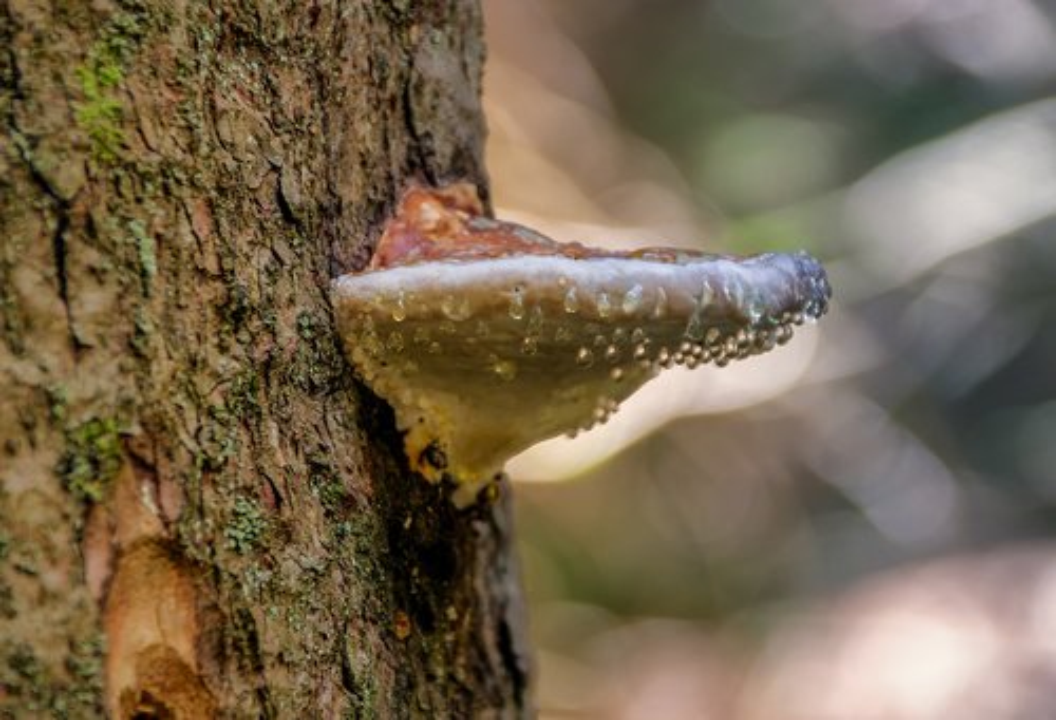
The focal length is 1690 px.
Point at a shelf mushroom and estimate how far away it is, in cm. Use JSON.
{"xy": [541, 328], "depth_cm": 31.5}
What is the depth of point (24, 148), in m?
0.30
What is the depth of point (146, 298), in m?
0.31
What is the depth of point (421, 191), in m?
0.38
